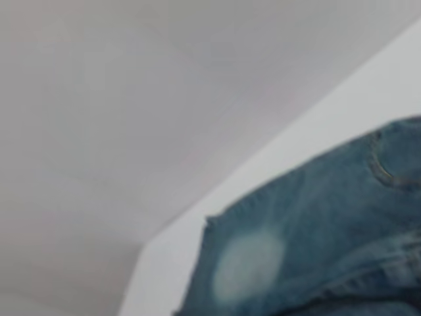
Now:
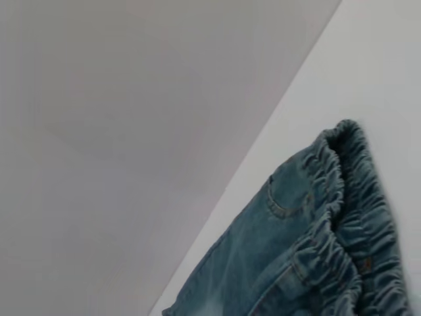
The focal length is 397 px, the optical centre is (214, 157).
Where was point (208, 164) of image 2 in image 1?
[290, 86]
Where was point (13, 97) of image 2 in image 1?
out of view
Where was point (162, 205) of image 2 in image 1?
[227, 117]
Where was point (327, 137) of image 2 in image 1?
out of view
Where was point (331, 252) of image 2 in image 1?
out of view
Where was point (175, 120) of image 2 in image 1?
[271, 31]
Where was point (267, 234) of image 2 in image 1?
[362, 196]
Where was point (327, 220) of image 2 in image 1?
out of view
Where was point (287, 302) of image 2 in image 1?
[387, 287]
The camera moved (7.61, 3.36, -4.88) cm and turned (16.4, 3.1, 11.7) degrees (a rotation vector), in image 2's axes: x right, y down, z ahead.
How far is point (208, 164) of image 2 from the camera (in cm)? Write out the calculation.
Same point in image 1: (290, 86)
Lens distortion: small
Corrected for the turn = (290, 86) rotated by (-16.4, -3.1, -11.7) degrees = (263, 188)
Shift in x = 263 − 208 = 55 px
Pixels from centre = 263 − 214 = 49 px
Depth = (focal length × move right − pixels from centre × move ahead) / shift = (397 × 7.61 − 49 × (-4.88)) / 55 = (3021.17 − (-239.12)) / 55 = 3260.29 / 55 = 59.3 cm
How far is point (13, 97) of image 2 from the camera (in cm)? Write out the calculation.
Same point in image 1: out of view, so can't triangulate
Depth by eye ≈ 52.1 cm
